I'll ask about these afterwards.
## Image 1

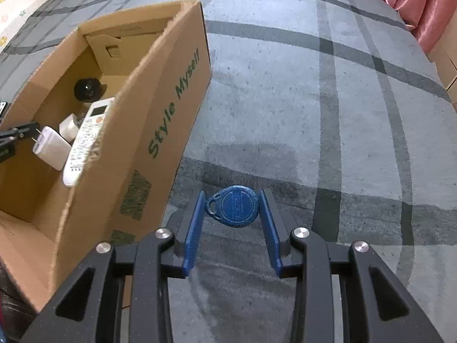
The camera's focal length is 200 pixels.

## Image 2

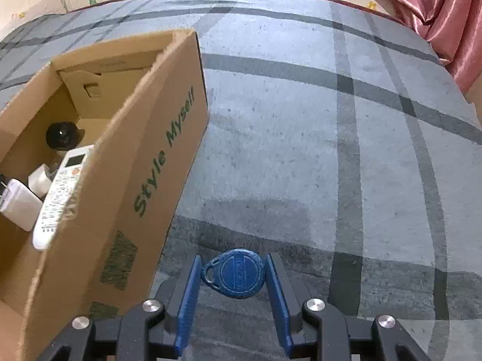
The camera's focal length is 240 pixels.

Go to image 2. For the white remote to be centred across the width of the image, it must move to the right.
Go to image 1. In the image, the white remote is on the left.
